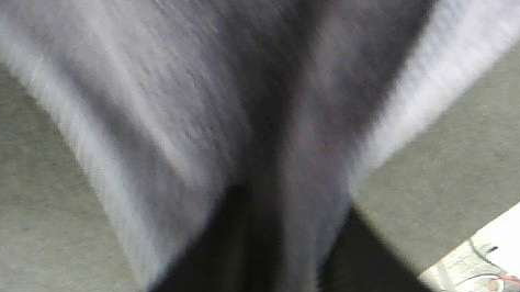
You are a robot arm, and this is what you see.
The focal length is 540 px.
Query: Q: how far are the fingertips from the towel at (260, 7)?
Result: 5.0 centimetres
